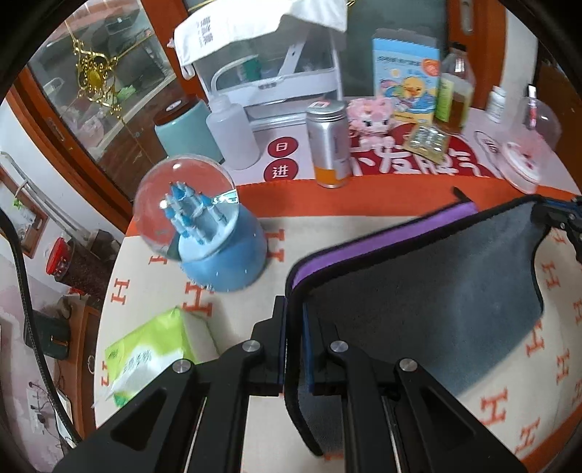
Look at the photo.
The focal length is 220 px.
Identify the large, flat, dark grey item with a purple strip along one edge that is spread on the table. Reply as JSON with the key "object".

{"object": "piece of fabric"}

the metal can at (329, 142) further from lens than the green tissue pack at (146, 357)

Yes.

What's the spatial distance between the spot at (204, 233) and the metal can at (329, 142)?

6.7 in.

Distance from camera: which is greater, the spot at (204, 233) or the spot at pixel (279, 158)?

The spot at pixel (279, 158).

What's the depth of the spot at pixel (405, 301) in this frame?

6.6 in.

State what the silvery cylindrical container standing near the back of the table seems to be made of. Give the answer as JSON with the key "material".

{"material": "metal"}

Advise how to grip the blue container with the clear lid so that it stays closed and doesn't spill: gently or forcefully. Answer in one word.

Gently

